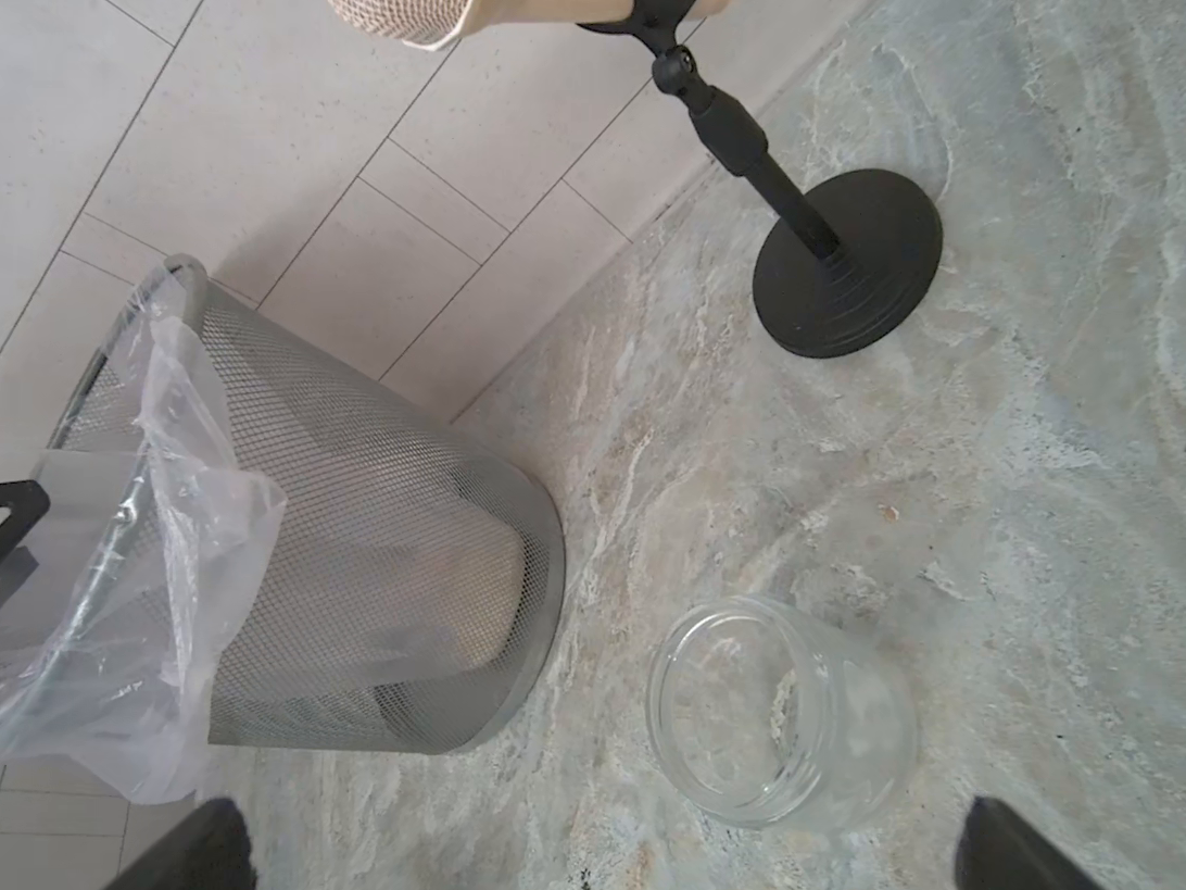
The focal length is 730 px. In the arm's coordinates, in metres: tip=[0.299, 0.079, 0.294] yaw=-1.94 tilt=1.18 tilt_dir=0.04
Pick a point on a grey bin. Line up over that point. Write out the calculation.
Grey bin: pixel (388, 648)
Where the gripper would land: (1126, 881)
Error right in the picture ≈ -0.322 m
Error up in the picture ≈ 0.111 m
Picture right, in the arm's axes = (cos(yaw), sin(yaw)) = (cos(-1.94), sin(-1.94)) = (-0.361, -0.933)
Picture up, in the arm's axes = (-sin(yaw), cos(yaw)) = (0.933, -0.361)
Move = error right × picture right + error up × picture up = -0.322 × (-0.361, -0.933) + 0.111 × (0.933, -0.361) = (0.220, 0.260) m
Goal = tip + move = (0.299, 0.079) + (0.220, 0.260) = (0.519, 0.339) m
Distance to move = √(0.220² + 0.260²) = 0.341 m
Lined up to begin with (within 0.02 m)? 0.341 ≥ 0.02, so no
